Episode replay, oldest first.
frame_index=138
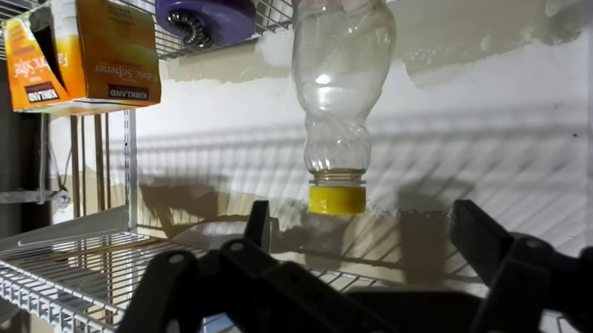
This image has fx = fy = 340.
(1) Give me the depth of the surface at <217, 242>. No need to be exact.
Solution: roughly 67 cm
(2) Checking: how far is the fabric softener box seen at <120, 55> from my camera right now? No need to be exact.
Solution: roughly 44 cm
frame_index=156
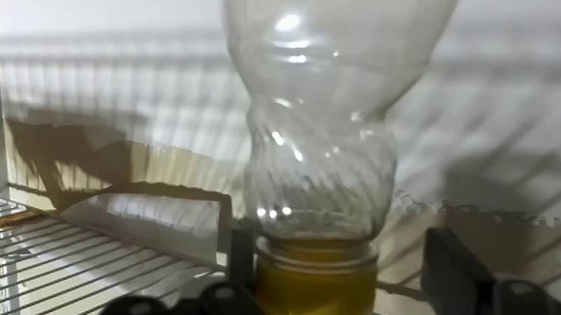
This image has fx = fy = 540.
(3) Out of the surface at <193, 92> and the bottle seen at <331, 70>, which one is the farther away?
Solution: the surface at <193, 92>
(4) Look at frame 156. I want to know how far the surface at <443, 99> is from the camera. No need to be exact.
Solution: roughly 42 cm
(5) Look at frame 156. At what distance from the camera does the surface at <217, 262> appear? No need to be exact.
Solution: roughly 54 cm
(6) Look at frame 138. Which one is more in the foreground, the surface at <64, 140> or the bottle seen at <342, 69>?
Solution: the bottle seen at <342, 69>
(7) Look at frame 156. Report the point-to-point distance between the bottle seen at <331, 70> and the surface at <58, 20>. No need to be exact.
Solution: roughly 61 cm
